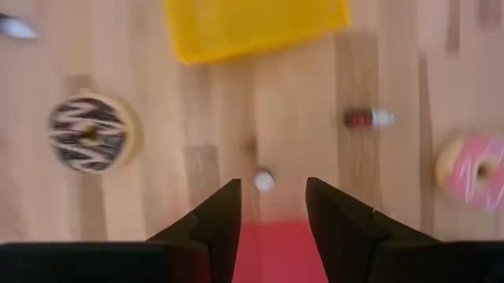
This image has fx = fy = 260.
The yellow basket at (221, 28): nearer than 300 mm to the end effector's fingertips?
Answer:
yep
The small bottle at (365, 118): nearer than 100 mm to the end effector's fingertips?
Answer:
nope
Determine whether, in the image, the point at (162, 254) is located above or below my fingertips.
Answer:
below
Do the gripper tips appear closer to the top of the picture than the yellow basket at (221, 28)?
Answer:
nope
